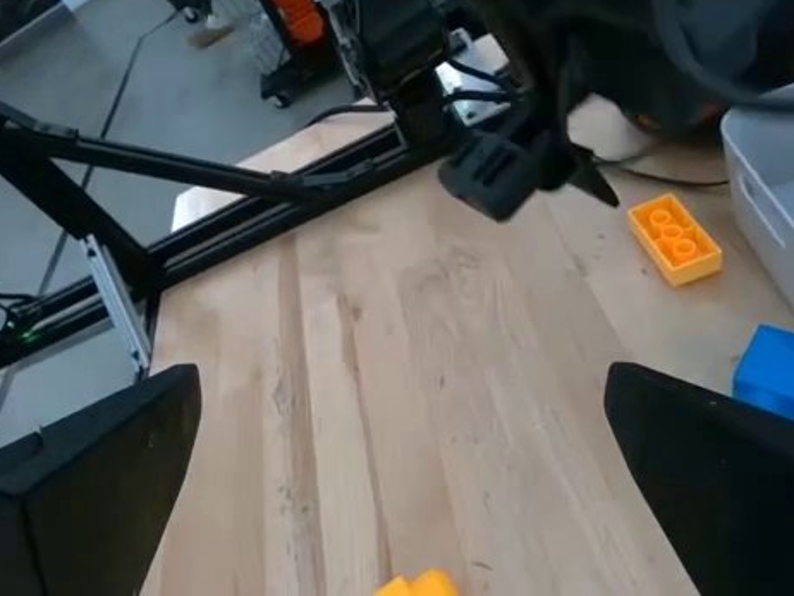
Determine if the orange block at [686, 255] is positioned left of the end effector. Reply YES or NO.
Answer: NO.
Determine if the end effector, advanced 10 centimeters along its pointing direction, would still be short of the blue block at [782, 361]. Reply YES or NO.
Answer: YES.
If the gripper were to line up with the blue block at [782, 361], would it shift left or right?
Answer: It's right for the blue block at [782, 361].
How far is the orange block at [686, 255] in front of your fingers, counting only the direction they point in cm?
Answer: 25 centimeters along the approach axis.
